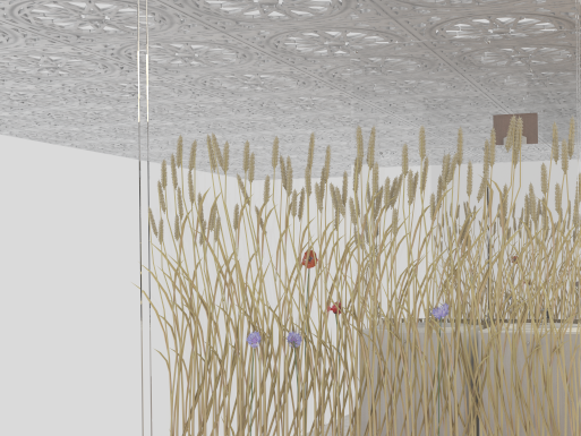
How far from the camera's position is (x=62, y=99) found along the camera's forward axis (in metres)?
9.90

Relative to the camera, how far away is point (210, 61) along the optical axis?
4159 mm

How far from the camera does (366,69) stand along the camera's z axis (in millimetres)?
3904

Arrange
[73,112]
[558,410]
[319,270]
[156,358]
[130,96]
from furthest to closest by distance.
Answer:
[73,112] > [130,96] > [156,358] > [319,270] > [558,410]

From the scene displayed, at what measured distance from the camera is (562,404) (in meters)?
3.57

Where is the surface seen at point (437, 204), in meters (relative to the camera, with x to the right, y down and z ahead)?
(0.56, -0.05, 3.77)

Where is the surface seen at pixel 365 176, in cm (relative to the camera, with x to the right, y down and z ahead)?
(29, -16, 389)

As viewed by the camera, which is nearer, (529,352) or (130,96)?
(529,352)

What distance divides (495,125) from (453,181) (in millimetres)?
262

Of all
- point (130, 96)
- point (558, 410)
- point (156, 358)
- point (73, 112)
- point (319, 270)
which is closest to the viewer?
point (558, 410)

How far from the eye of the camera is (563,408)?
3.56 m

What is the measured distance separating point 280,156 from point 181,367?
0.95 meters

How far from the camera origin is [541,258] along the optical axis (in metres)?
3.62

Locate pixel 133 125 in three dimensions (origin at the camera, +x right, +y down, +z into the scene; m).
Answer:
(-1.76, -1.04, 11.67)

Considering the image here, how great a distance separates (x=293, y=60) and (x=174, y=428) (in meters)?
1.57

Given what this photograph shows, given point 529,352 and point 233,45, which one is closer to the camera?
point 529,352

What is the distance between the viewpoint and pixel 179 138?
420 centimetres

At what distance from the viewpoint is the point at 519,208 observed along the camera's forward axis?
144 inches

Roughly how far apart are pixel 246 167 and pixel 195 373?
86 cm

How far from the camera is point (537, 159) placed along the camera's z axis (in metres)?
3.64

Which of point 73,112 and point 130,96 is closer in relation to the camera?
point 130,96

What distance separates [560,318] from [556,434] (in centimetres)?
42

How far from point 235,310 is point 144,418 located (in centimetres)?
61
